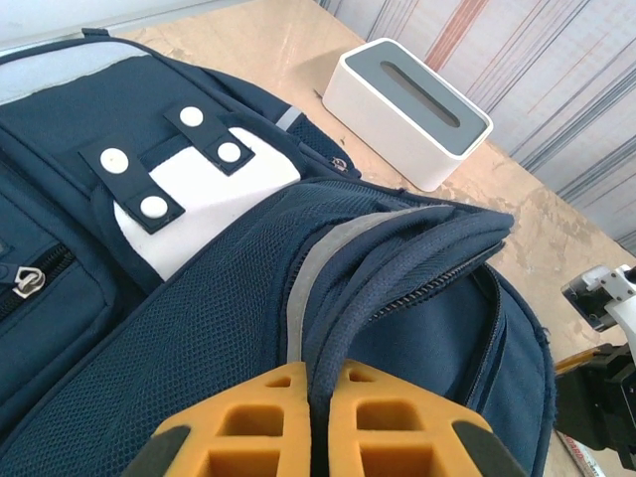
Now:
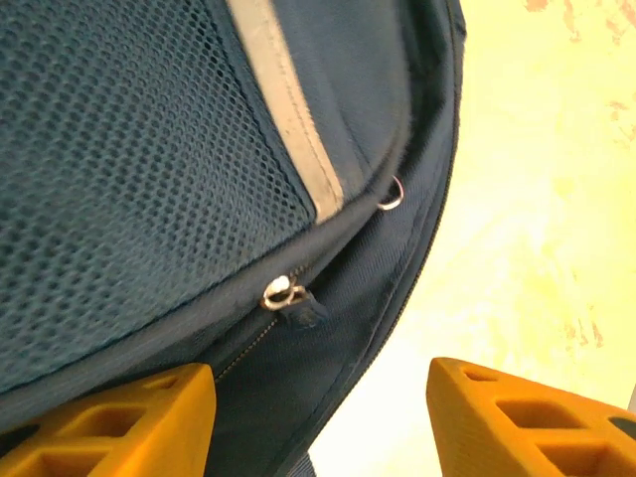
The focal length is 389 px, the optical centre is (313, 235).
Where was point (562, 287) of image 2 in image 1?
out of view
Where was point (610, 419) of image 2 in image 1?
on the gripper
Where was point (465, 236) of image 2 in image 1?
out of view
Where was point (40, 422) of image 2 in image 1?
on the gripper
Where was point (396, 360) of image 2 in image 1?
out of view
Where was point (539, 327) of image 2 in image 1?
out of view
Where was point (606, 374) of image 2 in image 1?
out of view
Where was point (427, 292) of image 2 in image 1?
out of view
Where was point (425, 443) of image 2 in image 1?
out of view
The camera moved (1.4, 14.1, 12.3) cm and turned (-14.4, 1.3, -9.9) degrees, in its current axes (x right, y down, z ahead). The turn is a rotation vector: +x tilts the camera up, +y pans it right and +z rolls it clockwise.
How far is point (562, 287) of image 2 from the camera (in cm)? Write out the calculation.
Same point in image 1: out of view, so can't triangulate
Estimated depth ≈ 23.7 cm
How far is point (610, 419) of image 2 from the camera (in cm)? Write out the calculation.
Same point in image 1: it moves with the camera, so can't triangulate
Estimated depth ≈ 6.2 cm
